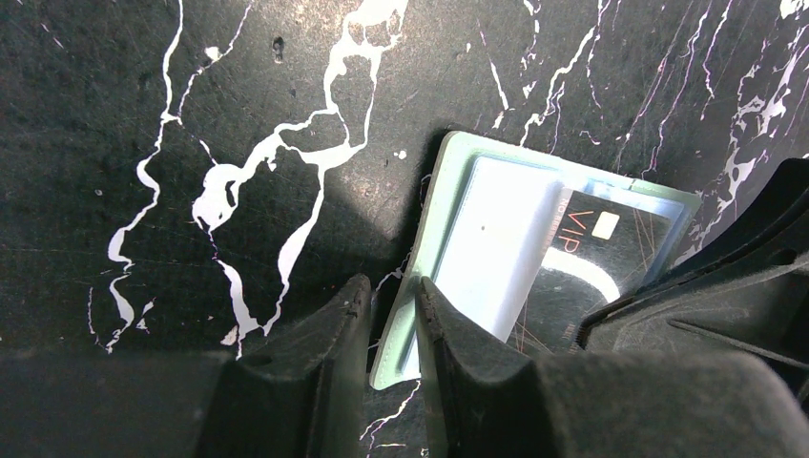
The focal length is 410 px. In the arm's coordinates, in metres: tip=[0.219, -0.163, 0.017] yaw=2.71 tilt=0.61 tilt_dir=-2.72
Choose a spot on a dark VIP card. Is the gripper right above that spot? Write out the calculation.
Dark VIP card: at (608, 236)
Where the gripper would land: (385, 276)
Error right in the image ~ 0.111 m
Error up in the image ~ -0.002 m
Image right, in the arm's axes = (cos(yaw), sin(yaw)) = (cos(2.71), sin(2.71)) = (-0.908, 0.418)
Image up, in the arm's axes = (-sin(yaw), cos(yaw)) = (-0.418, -0.908)
Move = error right * image right + error up * image up = 0.111 * (-0.908, 0.418) + (-0.002) * (-0.418, -0.908) = (-0.100, 0.048) m
Target = tip + move = (0.219, -0.163) + (-0.100, 0.048) = (0.119, -0.115) m
Length of the move = sqrt((-0.100)**2 + 0.048**2) = 0.111 m
Lined up (within 0.02 m)? 0.111 >= 0.02, so no
